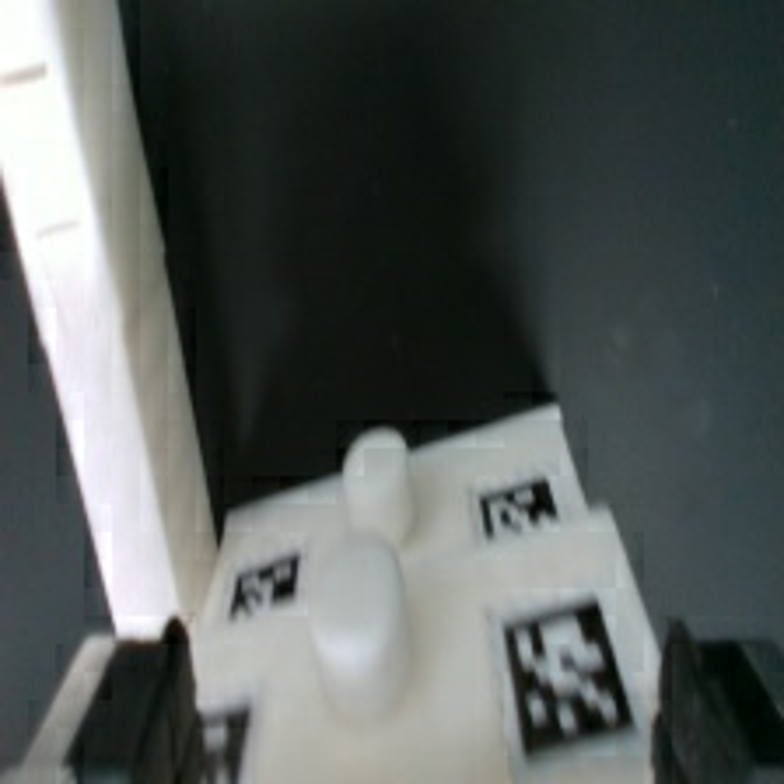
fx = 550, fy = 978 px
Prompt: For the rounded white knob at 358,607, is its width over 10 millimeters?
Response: yes

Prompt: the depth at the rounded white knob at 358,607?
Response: Its depth is about 116 millimeters.

